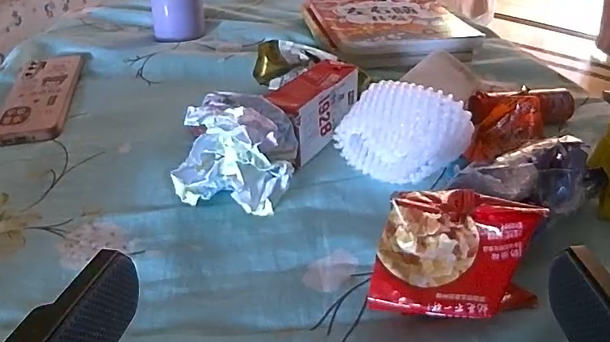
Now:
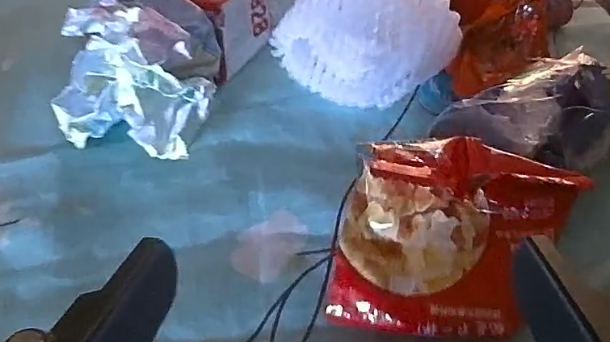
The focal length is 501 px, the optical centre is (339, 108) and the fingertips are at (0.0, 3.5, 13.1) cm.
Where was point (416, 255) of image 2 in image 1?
[428, 263]
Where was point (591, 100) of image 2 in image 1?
[566, 165]
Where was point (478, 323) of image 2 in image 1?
[469, 304]
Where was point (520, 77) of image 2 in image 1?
[511, 152]
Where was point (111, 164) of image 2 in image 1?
[215, 219]
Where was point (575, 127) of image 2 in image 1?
[551, 184]
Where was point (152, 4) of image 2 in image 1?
[249, 106]
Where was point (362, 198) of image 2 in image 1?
[392, 225]
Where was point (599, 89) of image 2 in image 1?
[574, 158]
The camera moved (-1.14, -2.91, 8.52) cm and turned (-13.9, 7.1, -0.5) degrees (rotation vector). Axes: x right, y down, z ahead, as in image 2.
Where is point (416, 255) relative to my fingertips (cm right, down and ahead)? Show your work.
Match in image 1: (428, 263)
Lens distortion: small
Corrected for the turn = (428, 263) rotated by (13.9, -7.1, 0.5) degrees = (362, 136)
Parallax in y = 136 - 255 = -119 px
Pixels from centre = 136 - 108 = 28 px
Depth = (focal length × move down - pixels from centre × move ahead) / parallax = (501 × (-2.91) - 28 × 8.52) / (-119) = (-1457.91 - 238.56) / (-119) = -1696.47 / (-119) = 14.3 cm
Right of the camera ≈ 2.3 cm
Down from the camera ≈ 4.4 cm
From the fingertips = (right, down, depth) - fingertips = (2.3, 4.4, 14.3) - (0.0, 3.5, 13.1) = (2.3, 0.9, 1.2) cm
Is that point where the fingertips would close? maybe
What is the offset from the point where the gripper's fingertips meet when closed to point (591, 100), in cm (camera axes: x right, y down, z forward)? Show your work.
Match in image 1: (566, 165)
Lens distortion: large, but it mostly cancels out here
Corrected for the turn = (566, 165) rotated by (13.9, -7.1, 0.5) degrees = (495, 45)
Parallax in x = 495 - 591 = -96 px
Pixels from centre = 495 - 339 = 156 px
Depth = (focal length × move right - pixels from centre × move ahead) / parallax = (501 × (-1.14) - 156 × 8.52) / (-96) = (-571.14 - 1329.12) / (-96) = -1900.26 / (-96) = 19.8 cm
Right of the camera ≈ 11.0 cm
Down from the camera ≈ -0.4 cm
From the fingertips = (right, down, depth) - fingertips = (11.0, -0.4, 19.8) - (0.0, 3.5, 13.1) = (11.0, -3.9, 6.7) cm
Is that point where the fingertips would close? no
